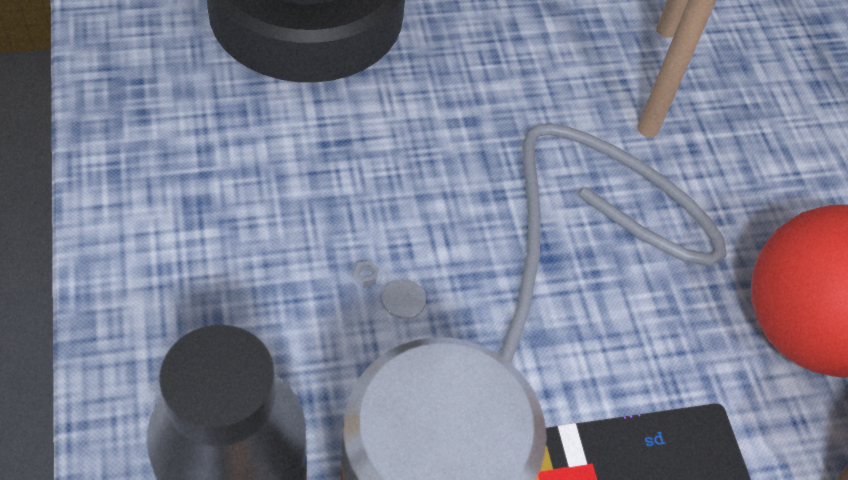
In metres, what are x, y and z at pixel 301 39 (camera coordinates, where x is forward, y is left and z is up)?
(0.475, 0.056, 0.091)

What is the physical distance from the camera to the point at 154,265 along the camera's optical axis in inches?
17.32

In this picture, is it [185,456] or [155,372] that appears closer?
[185,456]

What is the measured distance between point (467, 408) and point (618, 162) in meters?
0.250

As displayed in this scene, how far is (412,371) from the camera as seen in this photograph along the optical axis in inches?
10.82

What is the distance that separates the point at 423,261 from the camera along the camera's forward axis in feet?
1.486

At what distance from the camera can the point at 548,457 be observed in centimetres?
40.7

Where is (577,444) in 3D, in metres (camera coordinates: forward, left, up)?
(0.412, -0.060, -0.081)

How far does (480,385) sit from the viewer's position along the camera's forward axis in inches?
10.80

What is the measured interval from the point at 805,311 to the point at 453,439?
0.639ft

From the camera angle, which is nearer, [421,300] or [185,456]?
[185,456]

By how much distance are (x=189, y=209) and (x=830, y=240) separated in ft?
0.870

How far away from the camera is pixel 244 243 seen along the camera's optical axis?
0.450 meters

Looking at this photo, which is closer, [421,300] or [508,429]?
[508,429]

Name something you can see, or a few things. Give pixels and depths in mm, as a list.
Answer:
- coin (404, 299): 439 mm
- bottle (225, 412): 271 mm

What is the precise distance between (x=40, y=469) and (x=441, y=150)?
987 mm

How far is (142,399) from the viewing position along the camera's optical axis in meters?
0.406

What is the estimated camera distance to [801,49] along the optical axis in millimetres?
546
